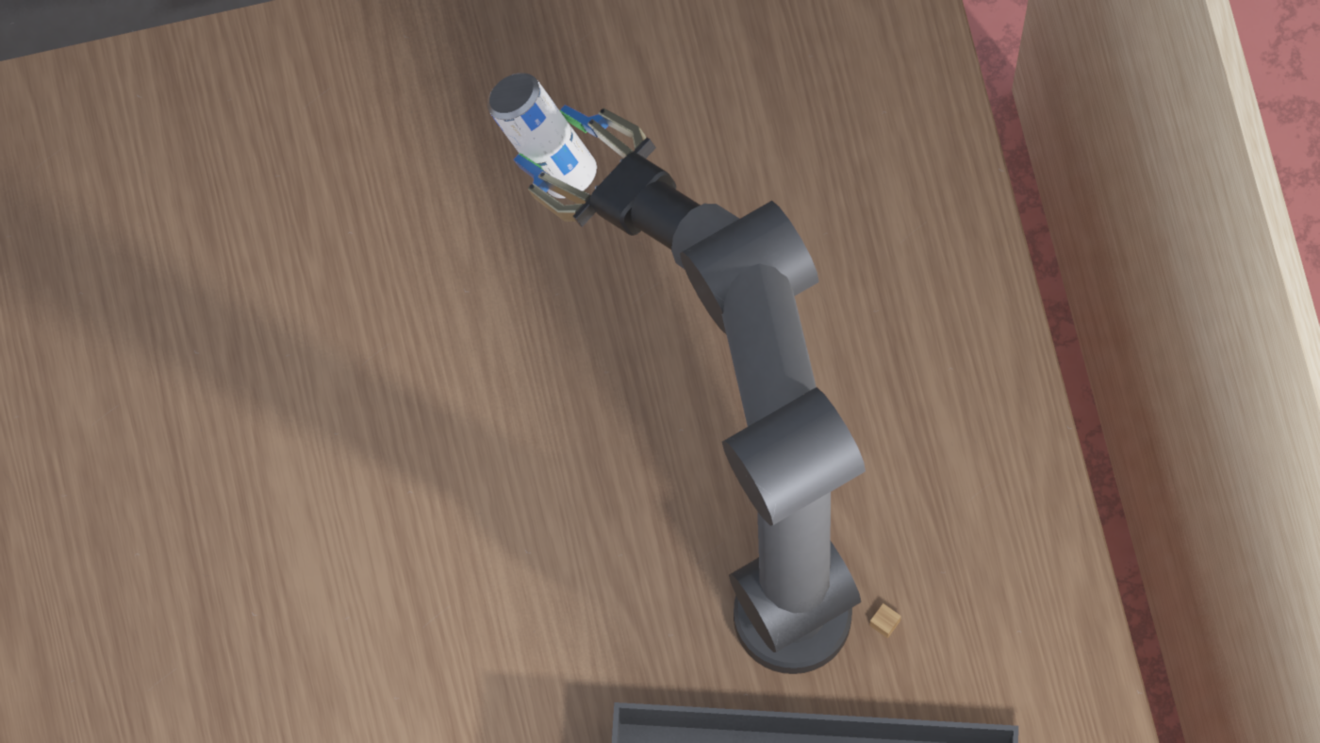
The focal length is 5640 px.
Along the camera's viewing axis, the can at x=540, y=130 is 5.2 m out.
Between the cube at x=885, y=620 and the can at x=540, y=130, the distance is 0.6 m.
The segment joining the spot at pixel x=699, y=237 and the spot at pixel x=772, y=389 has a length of 0.2 m.
